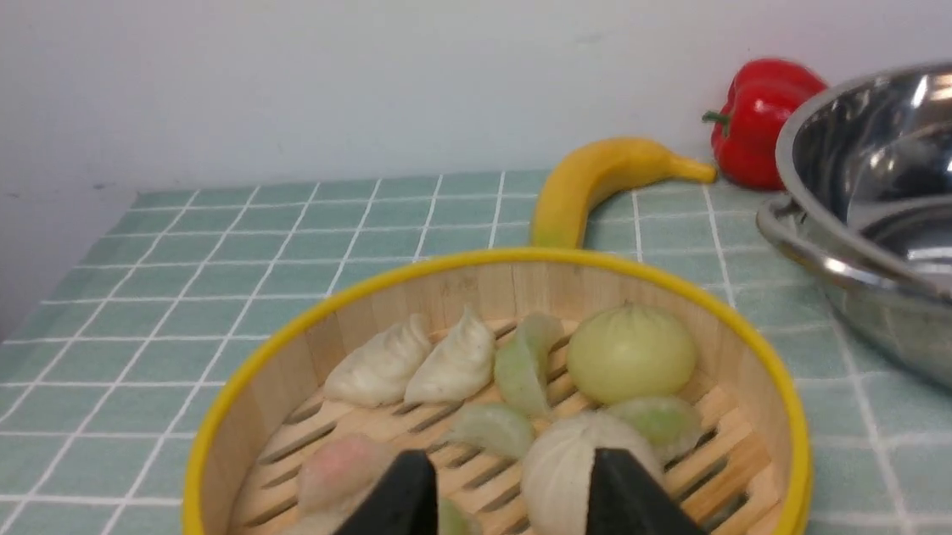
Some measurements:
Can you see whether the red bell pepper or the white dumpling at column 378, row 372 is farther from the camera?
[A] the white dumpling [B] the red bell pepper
B

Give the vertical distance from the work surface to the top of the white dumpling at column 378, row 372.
3.2 cm

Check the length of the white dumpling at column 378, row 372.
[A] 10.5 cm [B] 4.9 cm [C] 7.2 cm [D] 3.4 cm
B

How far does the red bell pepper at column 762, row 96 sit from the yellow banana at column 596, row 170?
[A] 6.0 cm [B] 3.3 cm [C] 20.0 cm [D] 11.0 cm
D

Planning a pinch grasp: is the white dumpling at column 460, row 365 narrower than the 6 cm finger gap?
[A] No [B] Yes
B

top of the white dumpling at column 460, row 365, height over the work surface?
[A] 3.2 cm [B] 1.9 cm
A

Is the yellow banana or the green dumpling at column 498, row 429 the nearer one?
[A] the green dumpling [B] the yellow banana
A

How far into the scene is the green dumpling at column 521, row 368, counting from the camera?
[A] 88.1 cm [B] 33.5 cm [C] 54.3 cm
B

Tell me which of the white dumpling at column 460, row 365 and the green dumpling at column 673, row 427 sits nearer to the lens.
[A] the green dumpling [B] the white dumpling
A

